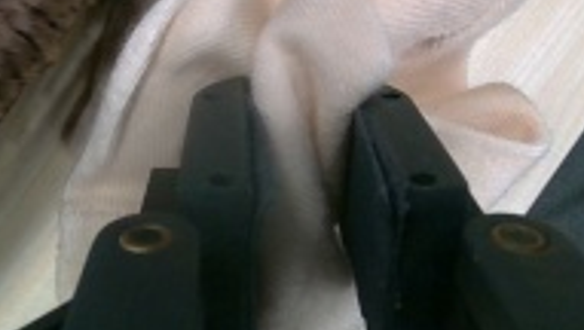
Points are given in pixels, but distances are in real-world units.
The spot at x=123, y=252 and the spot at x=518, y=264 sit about 1.6 in from each other.
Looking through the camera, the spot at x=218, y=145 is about 3.4 in away.
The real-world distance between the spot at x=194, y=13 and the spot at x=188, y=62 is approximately 0.3 in.
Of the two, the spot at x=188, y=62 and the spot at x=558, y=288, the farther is the spot at x=188, y=62.
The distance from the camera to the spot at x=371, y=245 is 3.5 in.
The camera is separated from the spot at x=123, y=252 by 2.7 in.
